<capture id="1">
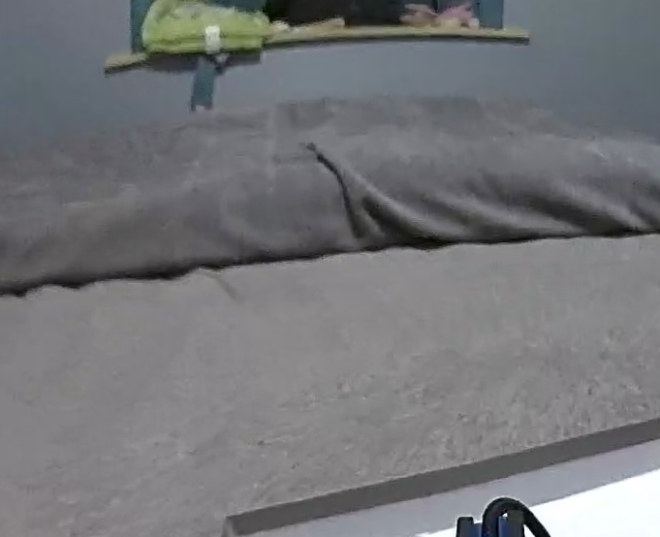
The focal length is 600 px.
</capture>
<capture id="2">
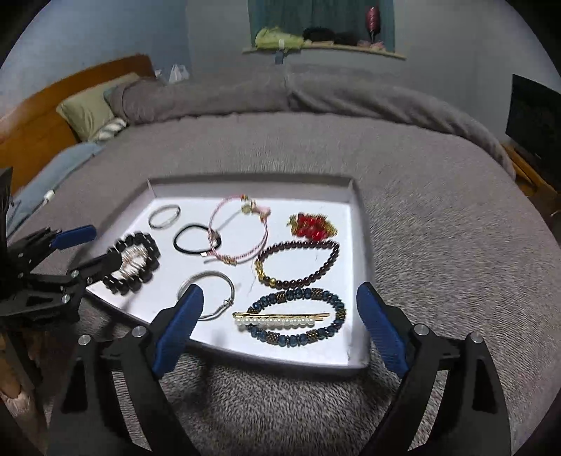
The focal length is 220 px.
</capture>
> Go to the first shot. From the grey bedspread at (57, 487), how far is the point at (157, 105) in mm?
A string stretched from the grey bedspread at (57, 487) to the point at (157, 105) would measure 2033 mm.
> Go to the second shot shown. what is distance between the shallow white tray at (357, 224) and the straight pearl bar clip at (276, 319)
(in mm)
The actual distance between the shallow white tray at (357, 224) and the straight pearl bar clip at (276, 319) is close to 113 mm.
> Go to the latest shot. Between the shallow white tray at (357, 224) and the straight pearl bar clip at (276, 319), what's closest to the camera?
Between the shallow white tray at (357, 224) and the straight pearl bar clip at (276, 319), the one closer to the camera is the straight pearl bar clip.
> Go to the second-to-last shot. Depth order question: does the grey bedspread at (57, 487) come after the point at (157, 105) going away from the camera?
No
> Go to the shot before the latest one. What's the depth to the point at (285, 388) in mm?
The depth at the point at (285, 388) is 441 mm.
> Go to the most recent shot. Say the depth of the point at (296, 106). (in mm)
The point at (296, 106) sits 591 mm from the camera.
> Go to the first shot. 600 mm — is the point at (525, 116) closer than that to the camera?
No
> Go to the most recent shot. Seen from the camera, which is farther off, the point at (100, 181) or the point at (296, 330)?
When the point at (100, 181) and the point at (296, 330) are compared by camera distance, the farther is the point at (100, 181).
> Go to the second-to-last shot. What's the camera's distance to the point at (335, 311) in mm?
The image puts the point at (335, 311) at a depth of 566 mm.
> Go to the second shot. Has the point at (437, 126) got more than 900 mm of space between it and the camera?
No
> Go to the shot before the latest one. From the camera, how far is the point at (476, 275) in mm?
The point at (476, 275) sits 619 mm from the camera.
